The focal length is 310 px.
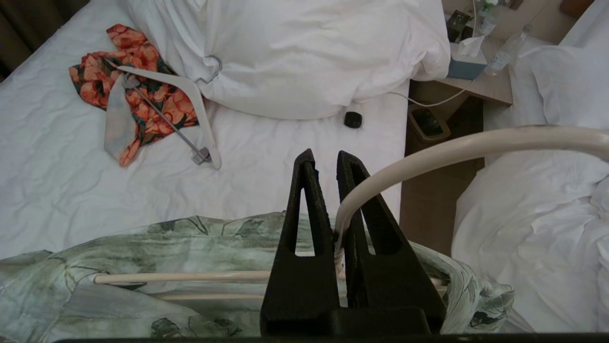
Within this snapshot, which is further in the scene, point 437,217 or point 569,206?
point 437,217

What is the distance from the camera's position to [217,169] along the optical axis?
835mm

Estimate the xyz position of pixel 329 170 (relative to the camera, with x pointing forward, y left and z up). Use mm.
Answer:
(881, -70, 4)

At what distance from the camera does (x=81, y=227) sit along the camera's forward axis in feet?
2.326

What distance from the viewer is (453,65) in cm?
125.0

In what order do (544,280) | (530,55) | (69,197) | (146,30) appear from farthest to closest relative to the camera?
(530,55), (146,30), (544,280), (69,197)

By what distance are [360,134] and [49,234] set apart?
84.4 cm

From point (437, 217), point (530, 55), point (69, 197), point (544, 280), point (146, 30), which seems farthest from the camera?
point (437, 217)

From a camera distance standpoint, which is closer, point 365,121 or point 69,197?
point 69,197

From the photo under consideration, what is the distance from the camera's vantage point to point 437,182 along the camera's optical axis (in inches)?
63.52

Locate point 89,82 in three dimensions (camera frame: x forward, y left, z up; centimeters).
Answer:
(85.4, 60.2, 24.9)

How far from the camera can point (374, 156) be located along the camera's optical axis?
934mm

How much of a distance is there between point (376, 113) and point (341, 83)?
0.219 m

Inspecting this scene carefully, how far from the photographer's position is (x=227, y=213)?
30.44 inches

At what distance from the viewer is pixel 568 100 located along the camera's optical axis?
1.061m

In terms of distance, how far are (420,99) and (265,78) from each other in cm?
84.8

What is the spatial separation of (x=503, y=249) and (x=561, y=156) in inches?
13.60

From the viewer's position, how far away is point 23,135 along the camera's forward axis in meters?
0.794

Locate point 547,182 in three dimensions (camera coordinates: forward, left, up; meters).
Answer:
(0.927, -0.739, -0.034)

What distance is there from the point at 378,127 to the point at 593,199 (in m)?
0.658

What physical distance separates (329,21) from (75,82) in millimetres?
730

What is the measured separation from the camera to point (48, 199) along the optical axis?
2.394 ft
